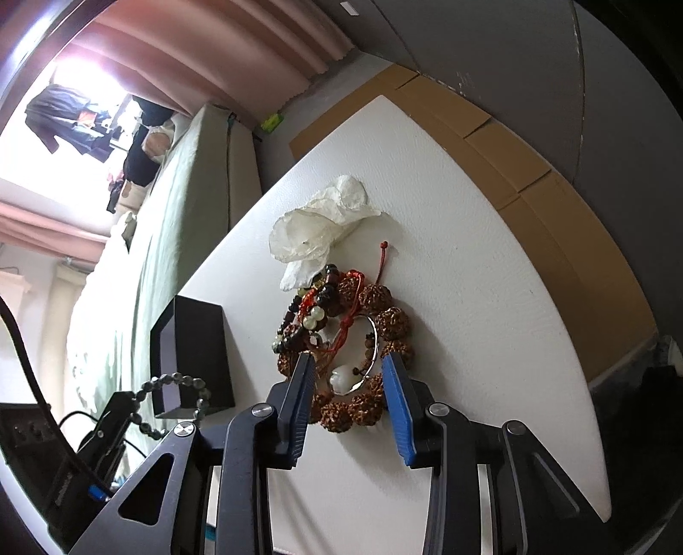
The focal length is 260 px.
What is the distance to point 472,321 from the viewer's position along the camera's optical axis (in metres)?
0.121

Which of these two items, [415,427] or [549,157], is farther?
[549,157]

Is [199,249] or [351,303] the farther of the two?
[199,249]

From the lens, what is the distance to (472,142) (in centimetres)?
58.2

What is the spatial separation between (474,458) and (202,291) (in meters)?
0.349

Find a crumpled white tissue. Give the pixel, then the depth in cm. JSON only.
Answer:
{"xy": [320, 226], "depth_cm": 17.5}

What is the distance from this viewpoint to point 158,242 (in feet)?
1.976

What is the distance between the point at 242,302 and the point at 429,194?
0.197 m

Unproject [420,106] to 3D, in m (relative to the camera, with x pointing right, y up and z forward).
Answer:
(0.263, 0.653, 0.720)

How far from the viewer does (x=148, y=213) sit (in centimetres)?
94.3

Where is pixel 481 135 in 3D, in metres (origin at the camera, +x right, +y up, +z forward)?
(0.384, 0.444, 0.568)

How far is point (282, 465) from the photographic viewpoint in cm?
6.3

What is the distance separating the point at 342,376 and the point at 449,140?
75.2 centimetres

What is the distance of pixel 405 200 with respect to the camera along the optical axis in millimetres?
161

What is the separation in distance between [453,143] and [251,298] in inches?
27.49

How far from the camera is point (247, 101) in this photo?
112.6 cm

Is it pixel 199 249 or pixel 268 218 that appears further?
pixel 199 249

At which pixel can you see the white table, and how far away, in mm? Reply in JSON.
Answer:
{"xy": [491, 278], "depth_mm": 119}

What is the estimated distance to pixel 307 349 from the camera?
0.167 m
